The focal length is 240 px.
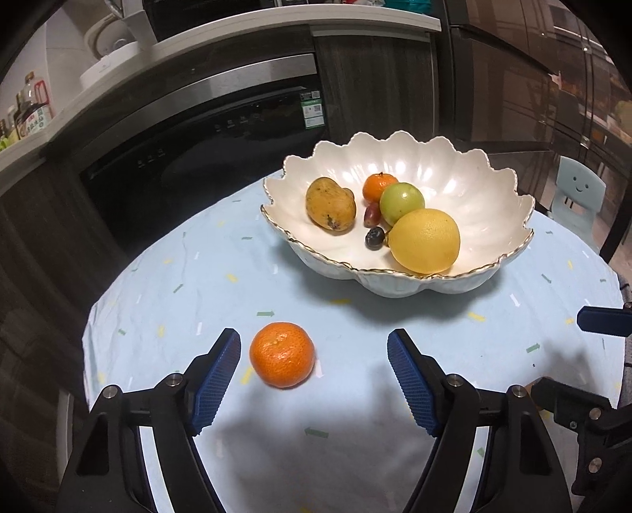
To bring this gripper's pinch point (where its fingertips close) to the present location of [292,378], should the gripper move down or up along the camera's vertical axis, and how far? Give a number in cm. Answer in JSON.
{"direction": "down", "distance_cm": 3.6}

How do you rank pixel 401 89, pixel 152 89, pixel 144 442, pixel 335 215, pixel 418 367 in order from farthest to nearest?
1. pixel 401 89
2. pixel 152 89
3. pixel 335 215
4. pixel 144 442
5. pixel 418 367

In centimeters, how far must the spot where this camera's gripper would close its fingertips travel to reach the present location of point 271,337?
3.7

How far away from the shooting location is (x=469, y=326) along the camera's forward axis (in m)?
0.164

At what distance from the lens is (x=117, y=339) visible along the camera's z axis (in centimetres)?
20.0

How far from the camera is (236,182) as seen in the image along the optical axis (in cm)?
50.7

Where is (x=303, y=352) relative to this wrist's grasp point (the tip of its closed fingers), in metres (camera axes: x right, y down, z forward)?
(-0.006, 0.019, 0.020)

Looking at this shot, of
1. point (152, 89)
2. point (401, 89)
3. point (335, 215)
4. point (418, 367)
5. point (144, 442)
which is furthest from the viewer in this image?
point (401, 89)

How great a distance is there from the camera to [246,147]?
0.459 m

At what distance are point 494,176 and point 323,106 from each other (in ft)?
1.260

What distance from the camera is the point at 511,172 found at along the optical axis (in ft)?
0.617

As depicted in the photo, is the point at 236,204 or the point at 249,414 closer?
the point at 249,414

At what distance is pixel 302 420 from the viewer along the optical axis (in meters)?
0.140

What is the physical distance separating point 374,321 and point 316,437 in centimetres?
10.1

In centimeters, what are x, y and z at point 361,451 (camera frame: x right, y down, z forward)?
(3.0, 11.5, 11.9)

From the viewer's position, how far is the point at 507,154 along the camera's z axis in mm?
504

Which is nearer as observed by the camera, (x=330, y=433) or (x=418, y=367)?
(x=418, y=367)

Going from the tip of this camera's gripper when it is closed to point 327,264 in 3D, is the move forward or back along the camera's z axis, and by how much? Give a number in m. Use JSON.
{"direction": "forward", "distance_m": 0.030}

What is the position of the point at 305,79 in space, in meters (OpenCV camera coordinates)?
(-0.015, -0.390, 0.386)

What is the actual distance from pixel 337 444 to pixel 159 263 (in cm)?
30.3

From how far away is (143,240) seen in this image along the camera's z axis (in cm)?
50.9

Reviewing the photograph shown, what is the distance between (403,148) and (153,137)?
0.475 metres

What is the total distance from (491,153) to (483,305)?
1.978ft

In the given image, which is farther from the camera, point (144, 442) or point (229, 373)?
point (144, 442)

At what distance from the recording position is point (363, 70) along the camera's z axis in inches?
15.53

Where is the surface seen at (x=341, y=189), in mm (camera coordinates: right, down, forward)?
(31, -87, 255)
